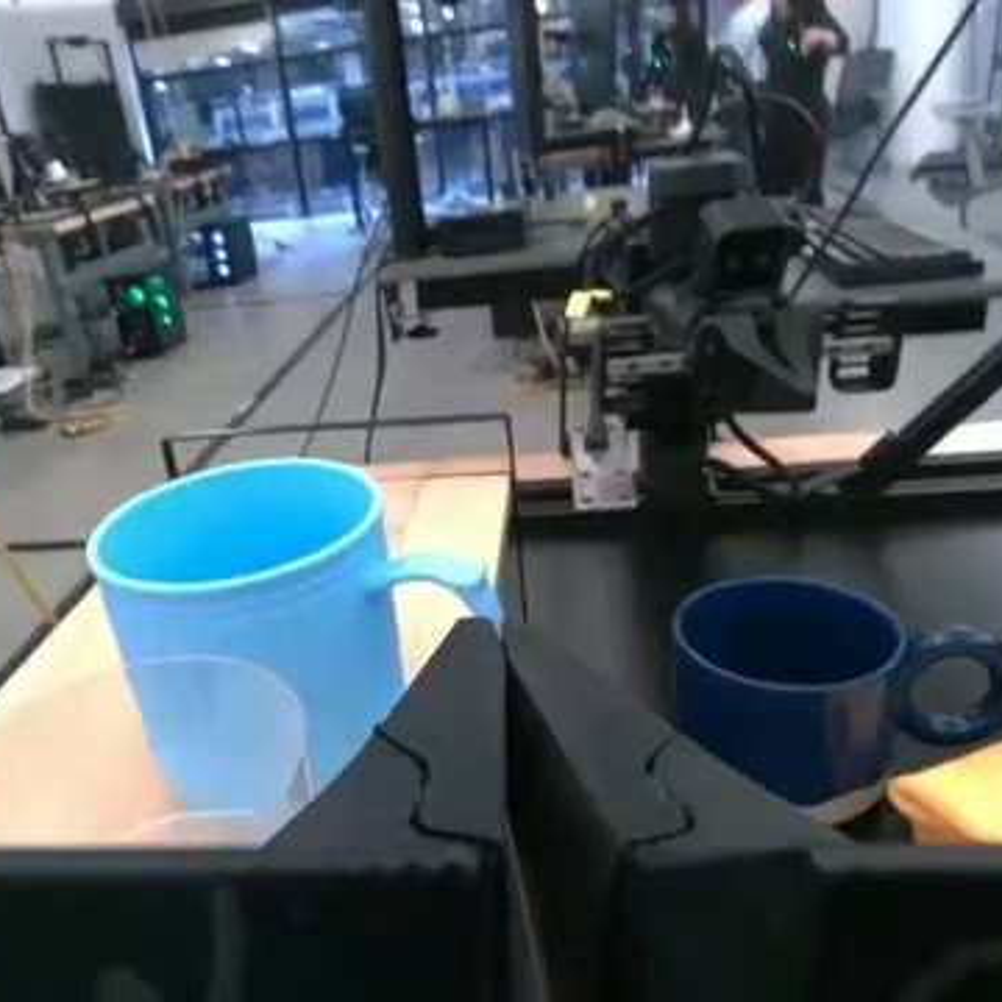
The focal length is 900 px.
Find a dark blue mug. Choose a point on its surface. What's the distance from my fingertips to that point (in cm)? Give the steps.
Where the fingertips would meet: at (500, 667), depth ~ 11.0 cm
Dark blue mug: at (802, 663), depth ~ 47.7 cm
Forward = object depth - fingertip depth = 47.7 - 11.0 = 36.7 cm
Right of the fingertips ~ 19.5 cm
Down from the fingertips ~ 6.3 cm
Straight-line distance = sqrt(forward**2 + right**2 + down**2) = sqrt(36.7**2 + 19.5**2 + 6.3**2) = 42.0 cm
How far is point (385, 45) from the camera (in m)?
1.14
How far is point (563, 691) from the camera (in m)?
0.08
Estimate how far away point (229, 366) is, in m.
4.83
